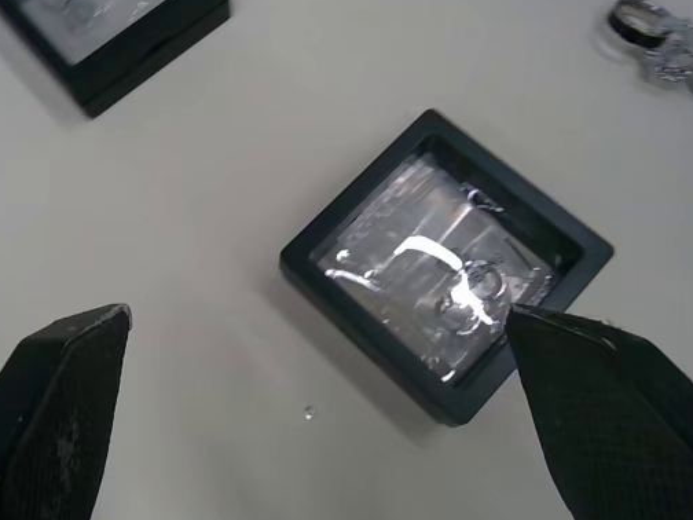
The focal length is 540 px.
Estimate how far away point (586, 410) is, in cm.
7.6
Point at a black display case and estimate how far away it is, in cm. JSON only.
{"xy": [417, 262], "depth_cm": 17.1}
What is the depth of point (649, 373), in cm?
6.8
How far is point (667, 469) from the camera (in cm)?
6.1
